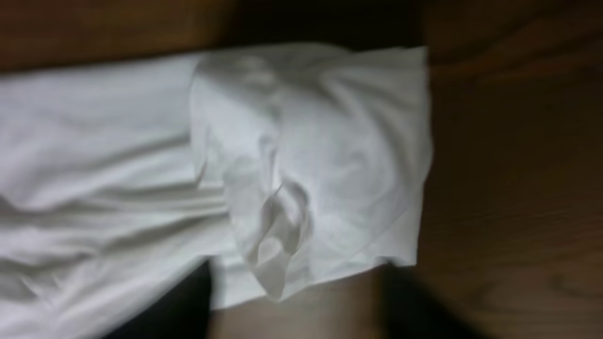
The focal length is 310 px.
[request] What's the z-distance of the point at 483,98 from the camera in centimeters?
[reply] 20.0 cm.
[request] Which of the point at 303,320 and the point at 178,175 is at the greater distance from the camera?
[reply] The point at 303,320.
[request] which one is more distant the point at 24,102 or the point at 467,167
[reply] The point at 467,167.
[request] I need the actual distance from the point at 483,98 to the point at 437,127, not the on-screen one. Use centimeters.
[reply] 3.4 cm.
